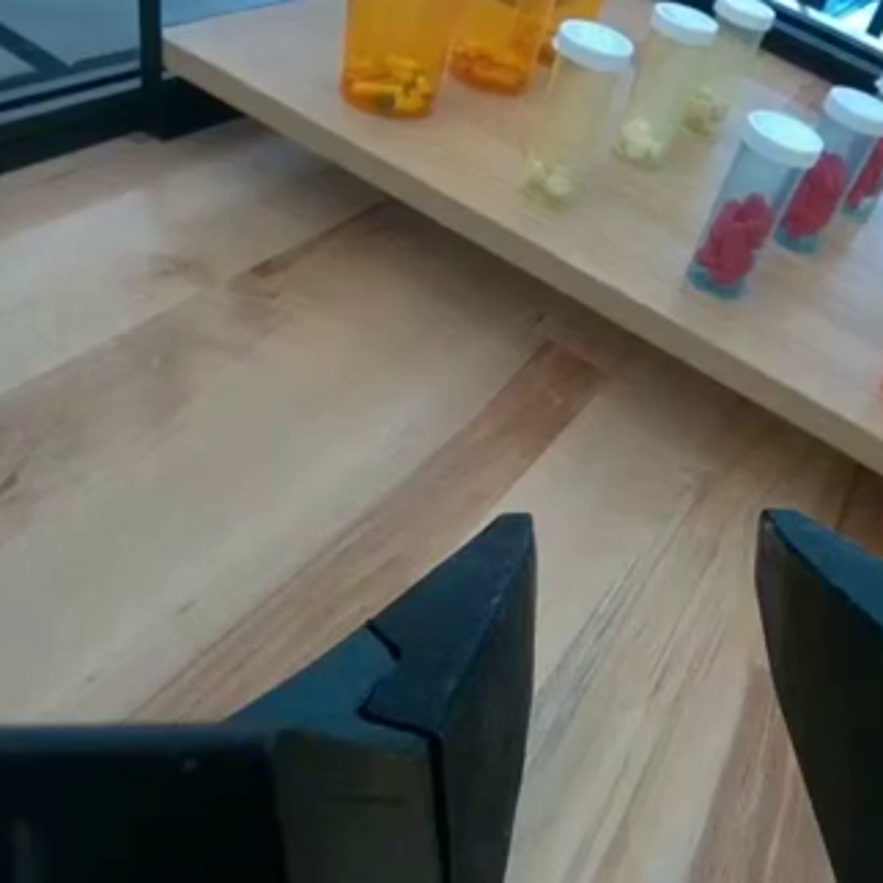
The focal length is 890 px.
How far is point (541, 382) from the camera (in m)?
0.315
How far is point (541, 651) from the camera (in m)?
0.235
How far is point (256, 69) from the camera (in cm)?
33.1
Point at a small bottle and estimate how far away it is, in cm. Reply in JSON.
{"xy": [780, 143], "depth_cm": 27.6}
